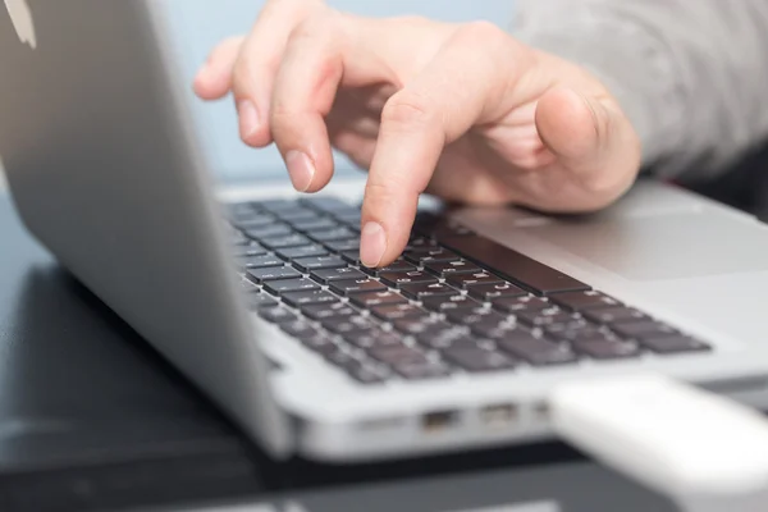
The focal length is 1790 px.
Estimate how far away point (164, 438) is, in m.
0.54
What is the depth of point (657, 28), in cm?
99.5
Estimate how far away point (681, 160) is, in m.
0.98
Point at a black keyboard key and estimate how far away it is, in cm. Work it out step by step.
Pixel: (513, 265)
Endpoints: (439, 238), (589, 288)
Apparent size = √((589 − 439)² + (288 − 238)²) = 158 px
Physical size ≈ 6.2 cm
Depth = focal length × physical size ÷ apparent size = 1790 × 6.2 ÷ 158 = 70.2 cm
